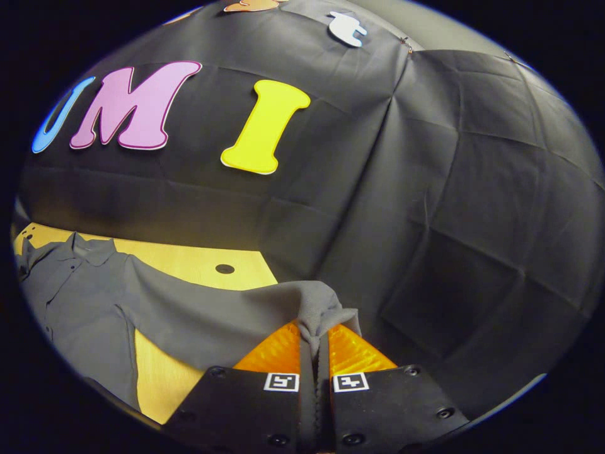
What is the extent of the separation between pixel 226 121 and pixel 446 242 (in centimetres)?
66.1

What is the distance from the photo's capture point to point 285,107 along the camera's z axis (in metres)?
0.467

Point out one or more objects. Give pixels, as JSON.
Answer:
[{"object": "bunched cuff", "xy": [320, 312]}]

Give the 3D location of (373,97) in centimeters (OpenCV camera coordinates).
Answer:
(24.1, -52.2, 54.4)

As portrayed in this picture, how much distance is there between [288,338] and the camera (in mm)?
103

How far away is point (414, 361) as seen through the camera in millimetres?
387

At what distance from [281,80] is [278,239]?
58.1cm

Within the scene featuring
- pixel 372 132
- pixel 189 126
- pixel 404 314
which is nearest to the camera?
pixel 189 126

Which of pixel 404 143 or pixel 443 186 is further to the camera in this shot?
pixel 404 143

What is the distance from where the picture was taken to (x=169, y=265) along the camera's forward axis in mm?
451

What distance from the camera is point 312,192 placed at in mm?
665

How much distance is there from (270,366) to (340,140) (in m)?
0.666

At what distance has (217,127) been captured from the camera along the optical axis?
43.0 centimetres

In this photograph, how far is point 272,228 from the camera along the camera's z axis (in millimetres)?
681

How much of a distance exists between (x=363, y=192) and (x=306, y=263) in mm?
358

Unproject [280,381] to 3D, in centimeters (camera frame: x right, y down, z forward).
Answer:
(-1.0, 6.8, 5.6)

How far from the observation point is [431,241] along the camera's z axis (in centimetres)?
44.9

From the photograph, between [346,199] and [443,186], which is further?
[346,199]
